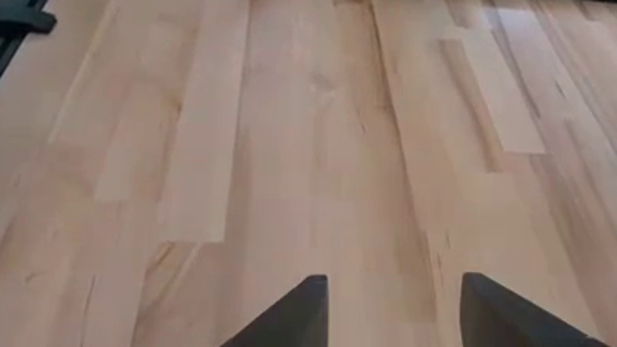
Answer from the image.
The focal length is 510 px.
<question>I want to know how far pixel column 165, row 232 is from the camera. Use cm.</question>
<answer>35</answer>
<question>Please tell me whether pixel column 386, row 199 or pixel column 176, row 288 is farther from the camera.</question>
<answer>pixel column 386, row 199</answer>
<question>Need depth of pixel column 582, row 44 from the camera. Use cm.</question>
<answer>57</answer>
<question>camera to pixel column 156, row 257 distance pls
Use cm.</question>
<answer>33</answer>
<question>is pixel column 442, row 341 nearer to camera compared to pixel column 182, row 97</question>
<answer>Yep</answer>
